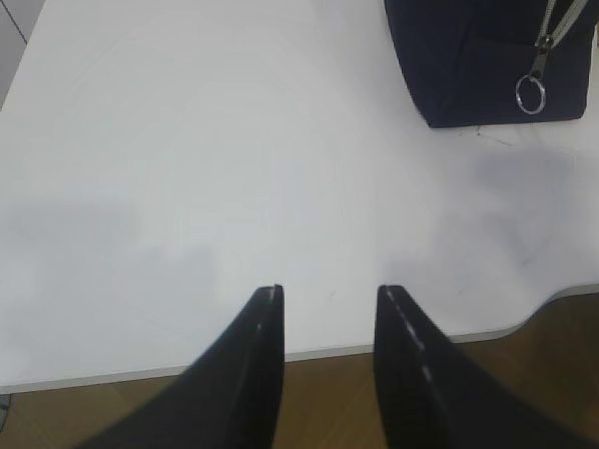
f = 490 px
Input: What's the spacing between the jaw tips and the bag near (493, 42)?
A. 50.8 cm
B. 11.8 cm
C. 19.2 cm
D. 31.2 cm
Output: D
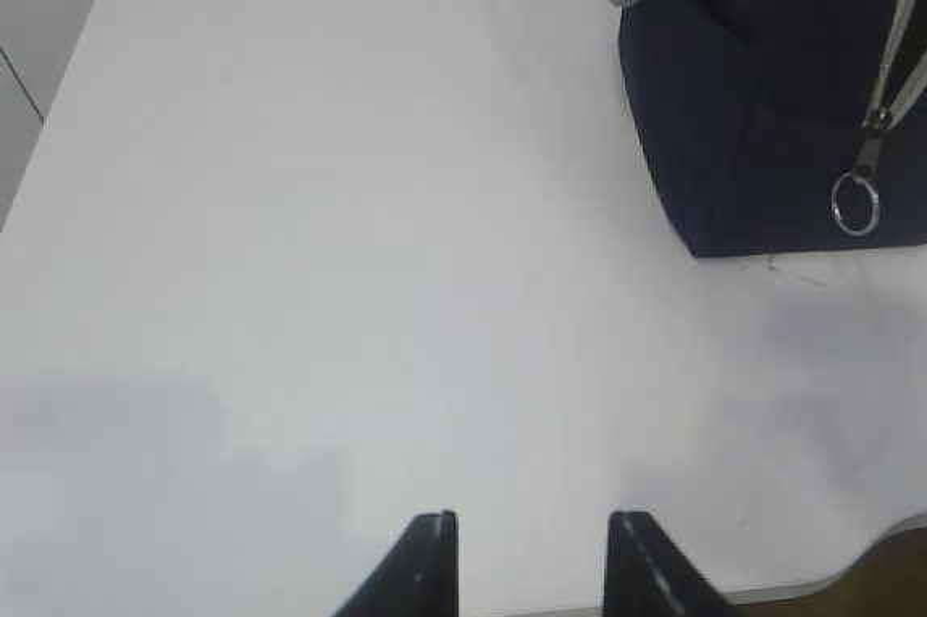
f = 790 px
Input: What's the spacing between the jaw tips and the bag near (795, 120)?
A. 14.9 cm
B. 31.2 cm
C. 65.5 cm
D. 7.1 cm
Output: B
